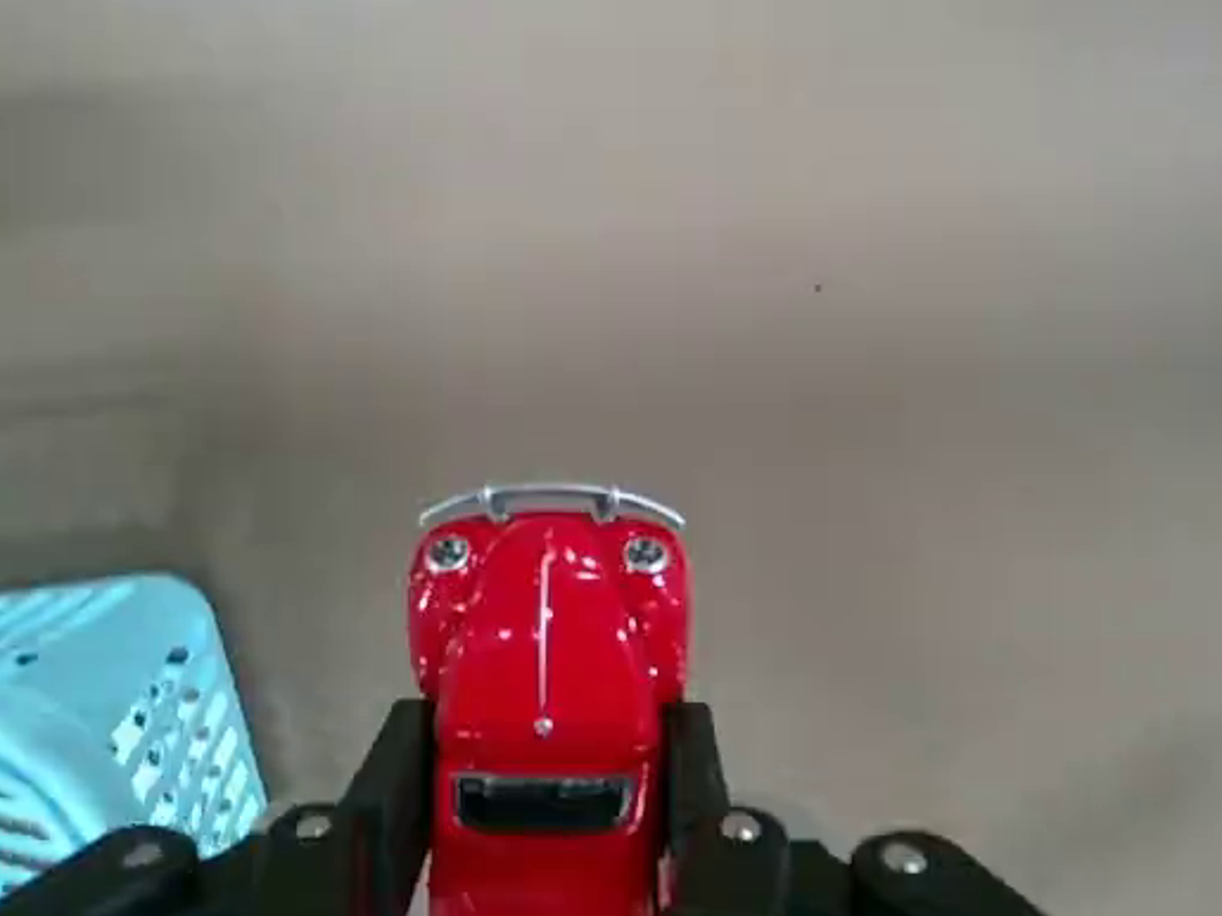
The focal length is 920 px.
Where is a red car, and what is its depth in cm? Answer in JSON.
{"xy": [549, 589], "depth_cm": 13.7}
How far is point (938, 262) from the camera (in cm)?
41.7
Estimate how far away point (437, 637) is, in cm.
14.1
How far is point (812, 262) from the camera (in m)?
0.415
